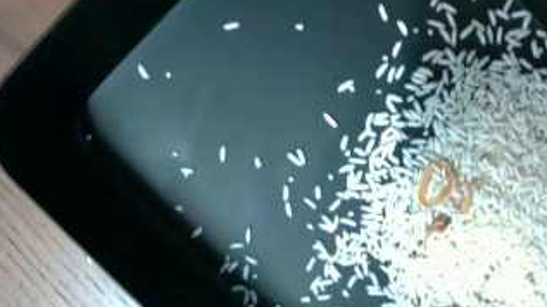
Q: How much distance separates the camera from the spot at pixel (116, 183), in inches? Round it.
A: Roughly 10 inches from the viewpoint.
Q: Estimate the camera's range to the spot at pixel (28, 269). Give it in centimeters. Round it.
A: It's roughly 26 centimeters from the lens.
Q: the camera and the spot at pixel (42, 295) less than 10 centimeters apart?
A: No.
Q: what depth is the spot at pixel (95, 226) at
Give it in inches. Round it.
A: The depth is 9 inches.
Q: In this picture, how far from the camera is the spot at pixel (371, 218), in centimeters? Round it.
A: Around 22 centimeters.
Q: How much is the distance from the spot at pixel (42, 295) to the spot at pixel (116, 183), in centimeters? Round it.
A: About 6 centimeters.
